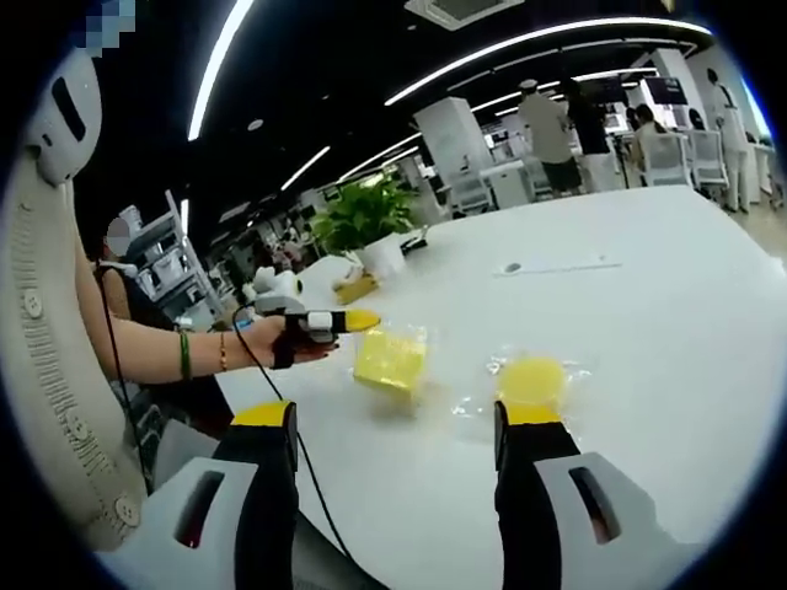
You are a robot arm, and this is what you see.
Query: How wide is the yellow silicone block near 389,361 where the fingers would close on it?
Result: 93 mm, roughly.
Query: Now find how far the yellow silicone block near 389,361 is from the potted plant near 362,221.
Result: Close to 487 mm.
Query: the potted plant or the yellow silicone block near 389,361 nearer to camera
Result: The yellow silicone block is closest.
